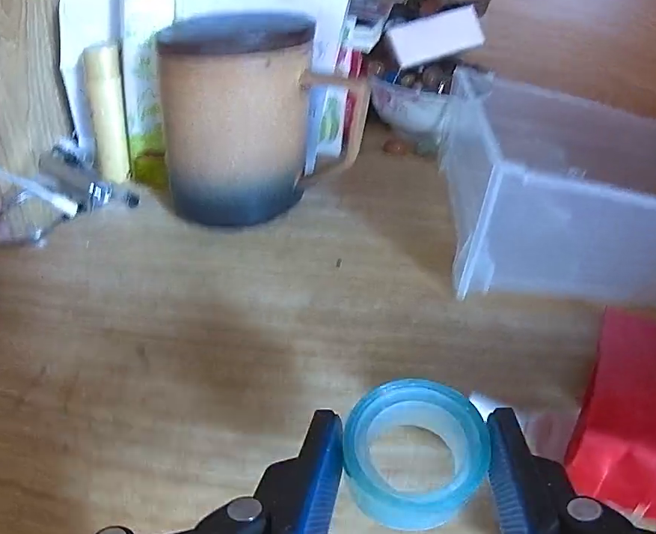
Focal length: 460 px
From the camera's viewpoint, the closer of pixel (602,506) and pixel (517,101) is pixel (602,506).
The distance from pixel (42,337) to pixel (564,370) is 264 mm.
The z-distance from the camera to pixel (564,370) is 196 mm.
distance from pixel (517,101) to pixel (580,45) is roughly 150 mm
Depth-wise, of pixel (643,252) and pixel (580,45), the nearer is pixel (643,252).
